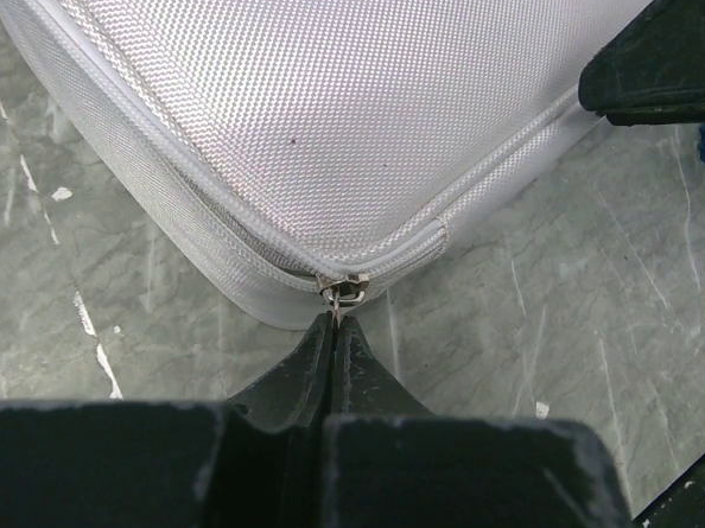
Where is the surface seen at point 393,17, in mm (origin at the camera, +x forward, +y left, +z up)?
(145, -13, 77)

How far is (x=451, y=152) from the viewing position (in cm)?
14.7

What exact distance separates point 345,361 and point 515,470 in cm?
7.3

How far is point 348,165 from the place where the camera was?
5.23 inches

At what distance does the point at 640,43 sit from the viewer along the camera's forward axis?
12.7 cm

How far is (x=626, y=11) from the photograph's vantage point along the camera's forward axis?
0.19m

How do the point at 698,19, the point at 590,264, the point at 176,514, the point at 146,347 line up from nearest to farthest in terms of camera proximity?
1. the point at 176,514
2. the point at 698,19
3. the point at 146,347
4. the point at 590,264

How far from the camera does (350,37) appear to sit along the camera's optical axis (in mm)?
139

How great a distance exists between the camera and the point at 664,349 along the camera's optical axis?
270 millimetres

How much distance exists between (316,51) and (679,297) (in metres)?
0.28

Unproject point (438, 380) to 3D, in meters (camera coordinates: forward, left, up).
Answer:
(0.222, -0.041, -0.056)

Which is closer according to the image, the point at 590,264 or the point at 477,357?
the point at 477,357

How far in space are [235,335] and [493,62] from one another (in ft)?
0.47

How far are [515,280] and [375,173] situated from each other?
0.476 feet

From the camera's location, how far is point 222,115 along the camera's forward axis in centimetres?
12.2

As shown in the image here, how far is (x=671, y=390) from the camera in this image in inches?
10.41

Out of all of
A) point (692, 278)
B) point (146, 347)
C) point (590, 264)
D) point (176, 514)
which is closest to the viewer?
point (176, 514)

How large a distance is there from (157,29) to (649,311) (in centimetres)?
29.0

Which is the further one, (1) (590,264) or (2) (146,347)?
(1) (590,264)

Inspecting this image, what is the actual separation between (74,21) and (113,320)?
0.11 meters

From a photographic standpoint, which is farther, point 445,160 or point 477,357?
point 477,357

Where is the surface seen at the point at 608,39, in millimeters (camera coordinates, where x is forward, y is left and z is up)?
(182, -101, 89)

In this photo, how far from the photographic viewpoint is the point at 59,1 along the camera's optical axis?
0.379 feet
